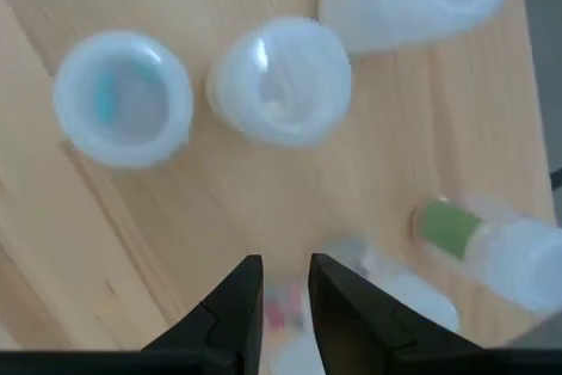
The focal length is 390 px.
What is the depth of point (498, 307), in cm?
41.9
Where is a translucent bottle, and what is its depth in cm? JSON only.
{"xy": [122, 93], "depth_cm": 14.2}
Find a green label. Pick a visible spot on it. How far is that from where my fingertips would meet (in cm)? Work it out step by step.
Where the fingertips would meet: at (289, 273), depth ≈ 10.9 cm
Green label: at (440, 225), depth ≈ 32.0 cm
Forward = object depth − fingertip depth = 32.0 − 10.9 = 21.1 cm
Right of the fingertips ≈ 14.5 cm
Down from the fingertips ≈ -0.4 cm
Distance = √(forward² + right² + down²) = √(21.1² + 14.5² + (-0.4)²) = 25.6 cm
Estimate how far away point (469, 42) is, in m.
0.33
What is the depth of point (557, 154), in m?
1.39
